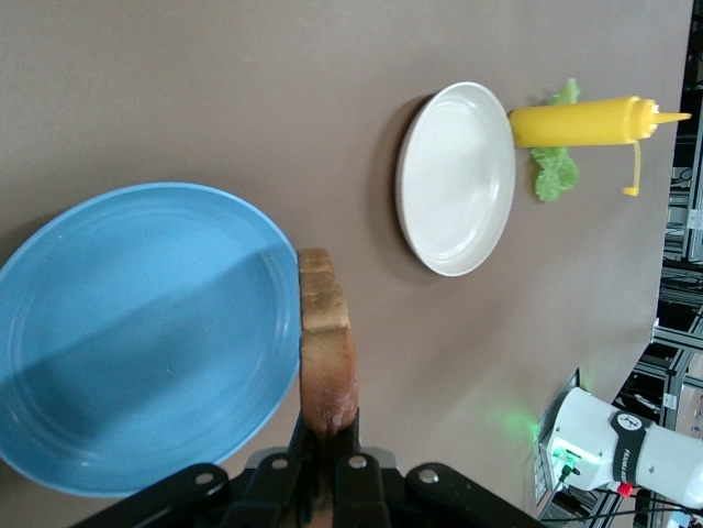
Q: I want to know how far the spot at [291, 267] is from the camera.
A: 32.7 cm B: 18.3 cm
A: A: 32.7 cm
Q: the spot at [53, 237] further than 10 cm from cam
A: Yes B: No
A: A: Yes
Q: Depth to the spot at [436, 85], please.
A: 44.5 cm B: 20.9 cm C: 9.8 cm D: 94.7 cm
A: A: 44.5 cm
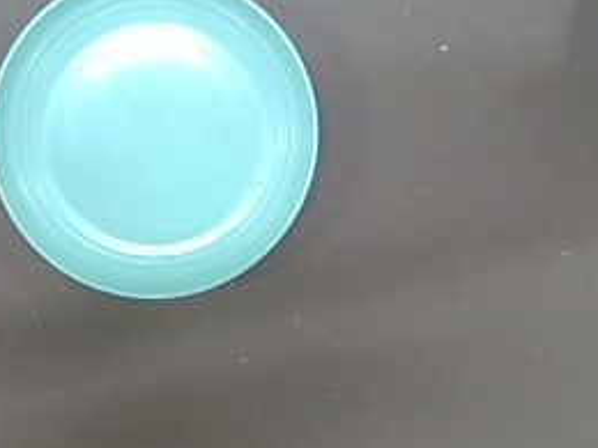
Q: I want to know how far the spot at [516, 352] is from the camera.
A: 120.7 cm B: 61.6 cm
A: B: 61.6 cm
Q: the spot at [12, 371] further than 100 cm from cam
A: Yes B: No
A: B: No
Q: Depth to the spot at [399, 322], please.
A: 84.6 cm B: 60.0 cm
A: B: 60.0 cm
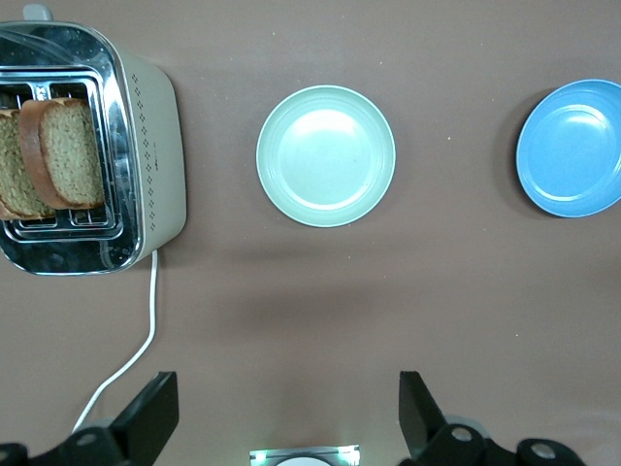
Q: I want to know how far the spot at [528, 85] is from the camera.
A: 86.0 cm B: 35.1 cm C: 54.9 cm
A: C: 54.9 cm
Q: the spot at [250, 325] further than 100 cm from cam
A: No B: Yes
A: A: No
Q: Depth to the spot at [214, 349], please.
A: 95.3 cm B: 62.3 cm
A: B: 62.3 cm
